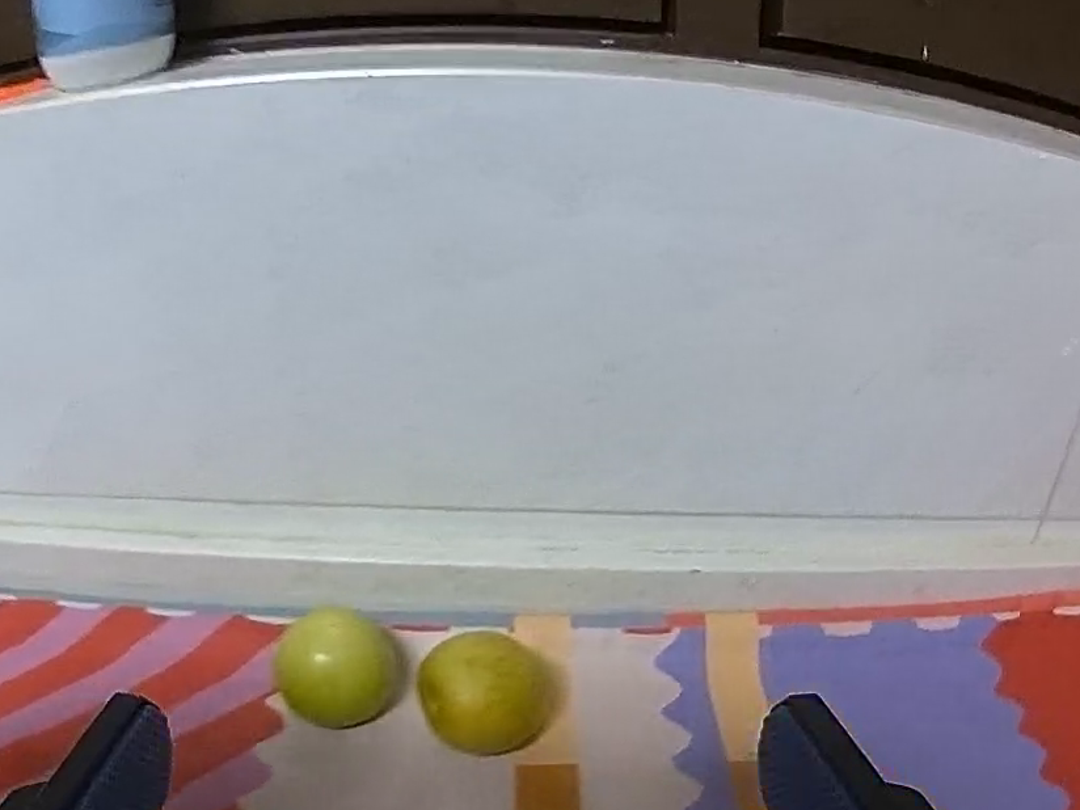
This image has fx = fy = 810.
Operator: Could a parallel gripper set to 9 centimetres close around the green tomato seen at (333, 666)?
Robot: yes
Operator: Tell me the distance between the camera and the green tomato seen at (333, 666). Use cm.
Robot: around 30.7 centimetres
